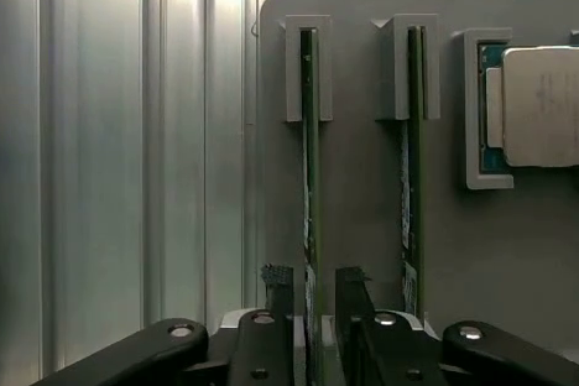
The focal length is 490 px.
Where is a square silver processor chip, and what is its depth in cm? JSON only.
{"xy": [552, 107], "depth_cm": 17.2}
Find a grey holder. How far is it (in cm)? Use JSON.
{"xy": [518, 260], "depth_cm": 18.7}
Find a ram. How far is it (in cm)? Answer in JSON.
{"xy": [308, 149], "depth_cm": 16.7}
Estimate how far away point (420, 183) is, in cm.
16.4
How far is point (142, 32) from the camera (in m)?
0.19
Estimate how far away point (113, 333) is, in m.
0.19
